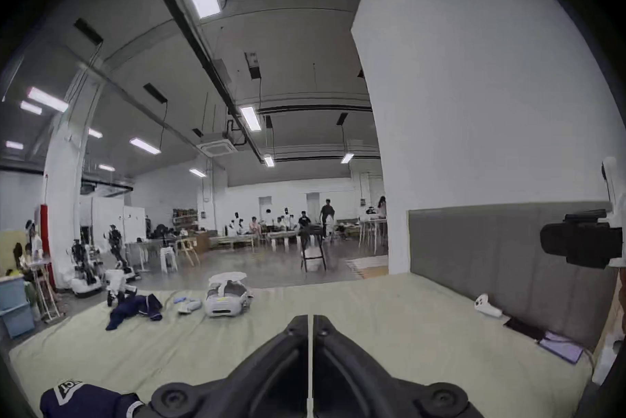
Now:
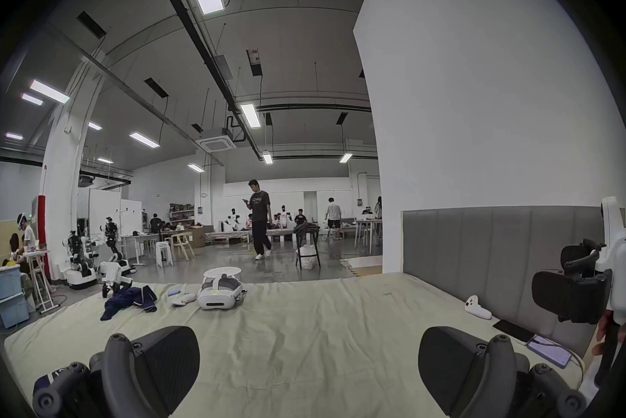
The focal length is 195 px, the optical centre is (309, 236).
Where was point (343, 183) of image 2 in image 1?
[346, 184]
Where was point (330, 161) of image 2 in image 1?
[331, 162]
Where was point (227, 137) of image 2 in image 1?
[228, 141]
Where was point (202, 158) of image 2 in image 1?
[203, 162]
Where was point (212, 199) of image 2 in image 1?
[215, 204]
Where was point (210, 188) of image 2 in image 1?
[212, 192]
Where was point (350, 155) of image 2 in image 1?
[351, 155]
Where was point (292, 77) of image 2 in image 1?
[290, 79]
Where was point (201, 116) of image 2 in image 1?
[201, 120]
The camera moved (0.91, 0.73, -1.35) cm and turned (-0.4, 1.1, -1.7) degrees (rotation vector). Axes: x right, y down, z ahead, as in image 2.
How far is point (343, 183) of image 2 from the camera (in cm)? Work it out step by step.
Match in image 1: (346, 184)
Lens distortion: small
Corrected for the turn = (346, 184) rotated by (0.4, -1.1, 1.7) degrees = (344, 184)
Shift in x = 344 - 343 = 1 px, too small to triangulate
Depth by eye ≈ 755.6 cm
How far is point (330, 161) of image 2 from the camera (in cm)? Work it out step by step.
Match in image 1: (331, 162)
Lens distortion: small
Corrected for the turn = (331, 162) rotated by (0.4, -1.1, 1.7) degrees = (329, 161)
Shift in x = 329 - 330 = -1 px, too small to triangulate
Depth by eye ≈ 775.9 cm
